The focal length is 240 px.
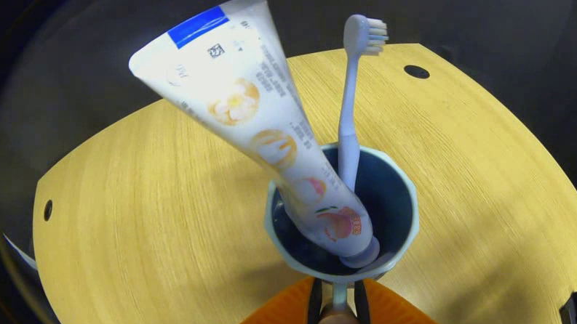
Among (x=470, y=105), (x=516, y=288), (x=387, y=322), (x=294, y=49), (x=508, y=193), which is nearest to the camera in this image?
(x=387, y=322)

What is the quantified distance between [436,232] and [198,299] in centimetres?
24.2

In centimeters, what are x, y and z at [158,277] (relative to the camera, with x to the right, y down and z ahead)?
(-14.6, 13.0, 19.0)

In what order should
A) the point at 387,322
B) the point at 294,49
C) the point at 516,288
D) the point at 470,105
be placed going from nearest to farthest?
1. the point at 387,322
2. the point at 516,288
3. the point at 470,105
4. the point at 294,49

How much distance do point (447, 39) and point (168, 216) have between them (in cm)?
76.2

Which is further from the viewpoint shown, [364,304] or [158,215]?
[158,215]

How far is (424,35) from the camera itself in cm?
44.3

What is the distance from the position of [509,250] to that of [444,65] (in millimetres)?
423

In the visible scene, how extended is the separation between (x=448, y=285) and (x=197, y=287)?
0.238 meters

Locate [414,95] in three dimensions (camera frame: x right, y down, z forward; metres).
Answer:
(0.182, -0.119, 0.299)

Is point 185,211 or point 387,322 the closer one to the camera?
point 387,322

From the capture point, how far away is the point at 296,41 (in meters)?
0.388

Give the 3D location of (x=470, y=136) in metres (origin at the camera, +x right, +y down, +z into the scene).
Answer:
(0.241, -0.045, 0.242)

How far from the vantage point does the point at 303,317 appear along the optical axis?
0.274 ft

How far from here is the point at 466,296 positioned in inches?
5.29

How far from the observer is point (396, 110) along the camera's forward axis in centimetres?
28.0

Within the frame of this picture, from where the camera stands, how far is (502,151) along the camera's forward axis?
8.74 inches

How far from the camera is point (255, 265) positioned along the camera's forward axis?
18.9 centimetres

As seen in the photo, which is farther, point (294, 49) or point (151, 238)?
point (294, 49)

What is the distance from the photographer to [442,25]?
1.367ft

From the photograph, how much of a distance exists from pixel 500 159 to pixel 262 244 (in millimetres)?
319

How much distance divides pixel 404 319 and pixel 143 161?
34.9 cm

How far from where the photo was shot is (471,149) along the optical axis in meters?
0.229
